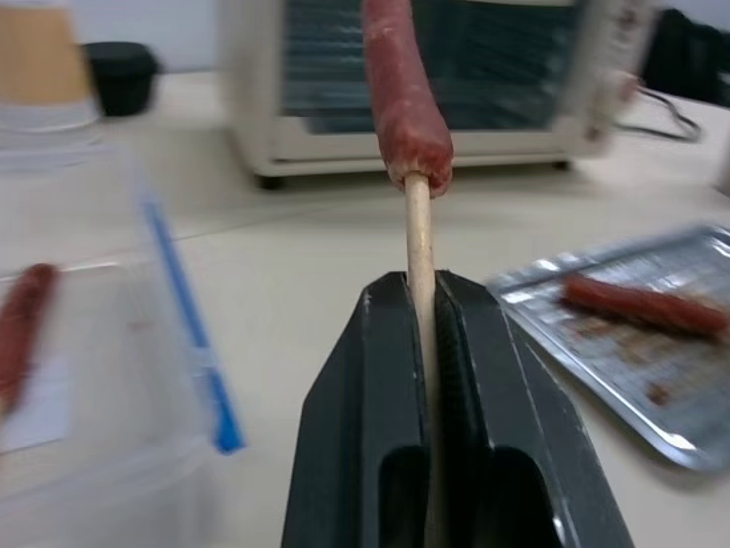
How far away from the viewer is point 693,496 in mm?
214

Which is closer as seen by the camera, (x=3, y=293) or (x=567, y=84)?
(x=3, y=293)

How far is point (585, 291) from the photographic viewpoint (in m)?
0.30

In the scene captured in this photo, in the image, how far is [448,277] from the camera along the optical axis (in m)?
0.09

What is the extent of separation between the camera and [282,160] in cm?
38.9

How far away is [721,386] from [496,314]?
0.819ft

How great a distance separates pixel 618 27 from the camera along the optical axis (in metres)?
0.42

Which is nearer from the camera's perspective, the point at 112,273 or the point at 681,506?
the point at 681,506

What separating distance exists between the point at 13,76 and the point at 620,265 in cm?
44.1

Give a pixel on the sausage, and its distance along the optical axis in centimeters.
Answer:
[406,84], 12.5 centimeters

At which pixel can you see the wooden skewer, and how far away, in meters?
[418,236], 0.104 meters

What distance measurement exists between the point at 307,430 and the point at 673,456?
0.22 meters

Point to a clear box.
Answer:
(76, 387)

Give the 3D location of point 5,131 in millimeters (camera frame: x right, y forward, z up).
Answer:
(-266, 382, 106)

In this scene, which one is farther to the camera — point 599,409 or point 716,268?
point 716,268

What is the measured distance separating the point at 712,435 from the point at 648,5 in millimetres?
354

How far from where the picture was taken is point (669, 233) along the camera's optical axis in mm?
399

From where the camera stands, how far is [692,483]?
219 millimetres

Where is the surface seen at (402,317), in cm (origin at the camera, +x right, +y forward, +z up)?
(0.5, 7.5, -0.6)

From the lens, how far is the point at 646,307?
0.947 ft
